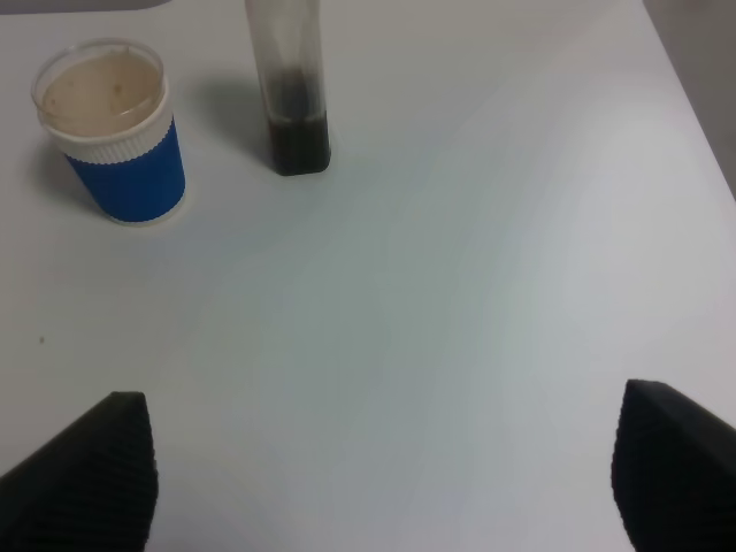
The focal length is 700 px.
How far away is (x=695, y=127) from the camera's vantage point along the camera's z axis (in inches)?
21.58

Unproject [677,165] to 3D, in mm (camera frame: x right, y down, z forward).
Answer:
(226, -82, 519)

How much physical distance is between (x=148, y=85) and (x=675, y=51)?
0.445 metres

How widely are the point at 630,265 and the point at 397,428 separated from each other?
196 millimetres

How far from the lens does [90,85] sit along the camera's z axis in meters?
0.430

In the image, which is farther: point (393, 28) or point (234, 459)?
point (393, 28)

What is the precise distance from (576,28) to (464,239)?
27.9 centimetres

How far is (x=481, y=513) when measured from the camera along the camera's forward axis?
35.2cm

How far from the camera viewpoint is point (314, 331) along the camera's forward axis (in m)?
0.412

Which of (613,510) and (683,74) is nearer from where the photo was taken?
(613,510)

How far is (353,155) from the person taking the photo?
0.507 meters

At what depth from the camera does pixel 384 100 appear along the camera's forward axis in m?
0.547

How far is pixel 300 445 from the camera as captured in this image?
368mm

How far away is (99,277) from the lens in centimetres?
42.7

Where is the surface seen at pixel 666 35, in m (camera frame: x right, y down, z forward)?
(0.261, -0.214, 0.625)

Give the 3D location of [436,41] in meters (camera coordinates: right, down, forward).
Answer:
(0.056, -0.200, 0.599)

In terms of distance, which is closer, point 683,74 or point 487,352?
point 487,352

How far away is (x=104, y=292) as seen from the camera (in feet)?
1.381

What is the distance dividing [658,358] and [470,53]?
30.7 cm

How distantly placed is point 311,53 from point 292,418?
211 millimetres

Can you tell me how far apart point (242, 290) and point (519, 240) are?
0.184 m
